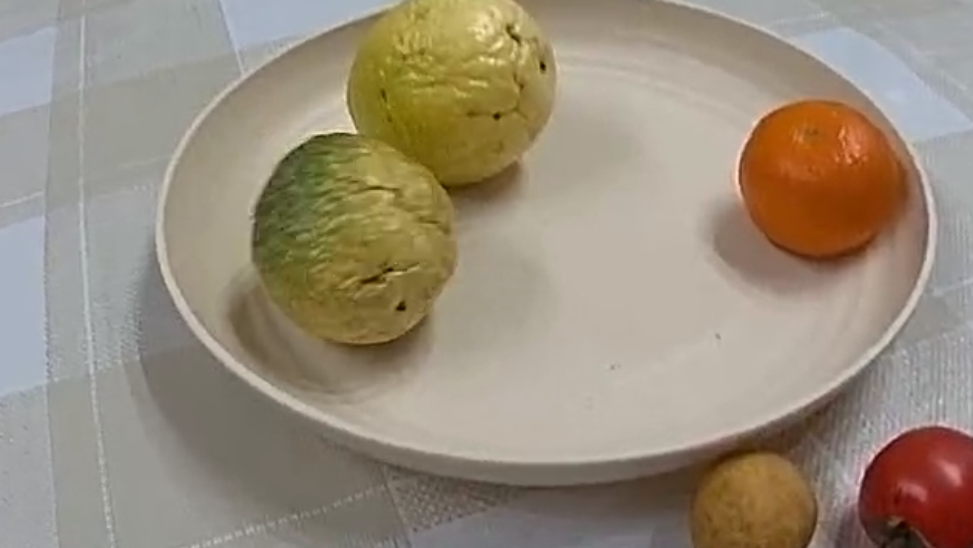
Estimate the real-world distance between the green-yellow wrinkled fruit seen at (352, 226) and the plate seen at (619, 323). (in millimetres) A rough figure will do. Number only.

69

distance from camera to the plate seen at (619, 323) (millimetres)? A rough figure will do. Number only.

224

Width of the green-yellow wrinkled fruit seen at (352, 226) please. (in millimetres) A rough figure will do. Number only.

44

